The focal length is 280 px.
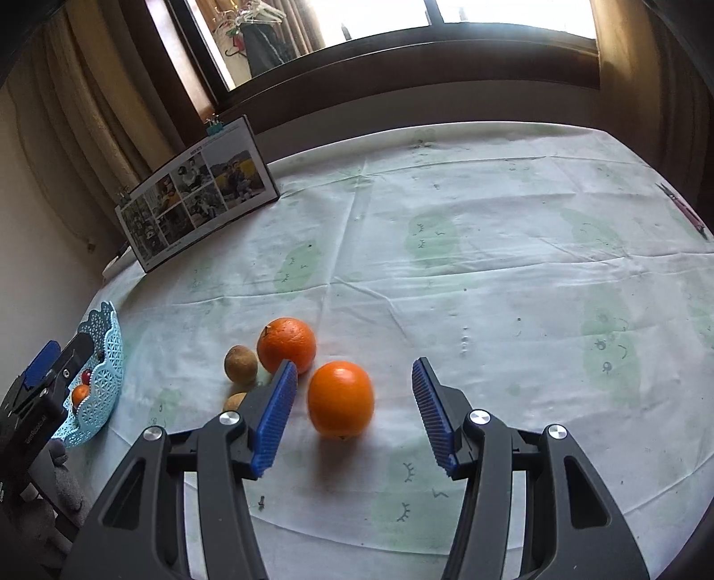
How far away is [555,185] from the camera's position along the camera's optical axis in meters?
0.216

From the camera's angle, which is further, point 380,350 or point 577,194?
point 577,194

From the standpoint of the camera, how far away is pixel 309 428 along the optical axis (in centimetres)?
14.6

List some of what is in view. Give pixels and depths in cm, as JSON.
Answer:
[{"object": "smooth orange", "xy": [341, 398], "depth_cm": 12.0}]

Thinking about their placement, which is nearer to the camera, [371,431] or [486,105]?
[371,431]

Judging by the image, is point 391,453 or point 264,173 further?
point 264,173

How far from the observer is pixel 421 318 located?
6.78 inches

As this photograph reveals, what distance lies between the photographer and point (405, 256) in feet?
0.703

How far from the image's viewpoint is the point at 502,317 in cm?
15.2

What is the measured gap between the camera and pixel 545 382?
0.385 feet

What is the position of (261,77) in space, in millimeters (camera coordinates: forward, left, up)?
(609, 286, 665)

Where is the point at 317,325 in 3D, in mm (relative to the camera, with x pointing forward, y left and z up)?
(196, 27, -22)

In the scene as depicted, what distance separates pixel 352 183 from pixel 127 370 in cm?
36.6

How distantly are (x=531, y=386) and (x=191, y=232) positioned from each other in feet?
1.535

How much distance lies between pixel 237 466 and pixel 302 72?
88.1cm

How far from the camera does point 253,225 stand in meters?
0.341

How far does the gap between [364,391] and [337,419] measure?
0.019 m

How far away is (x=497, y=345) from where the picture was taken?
5.60 inches
